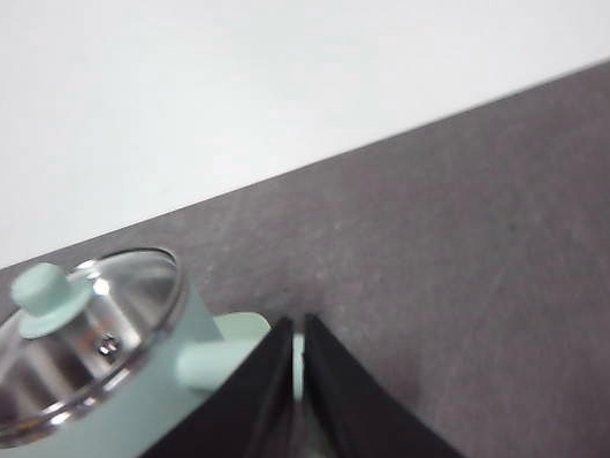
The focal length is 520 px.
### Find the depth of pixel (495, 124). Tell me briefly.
The z-distance from the camera to pixel (495, 124) is 0.654 metres.

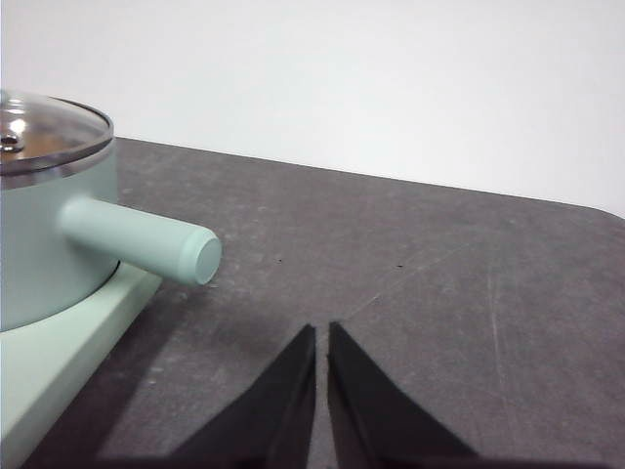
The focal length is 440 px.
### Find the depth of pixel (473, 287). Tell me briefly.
The z-distance from the camera to pixel (473, 287) is 0.450 metres.

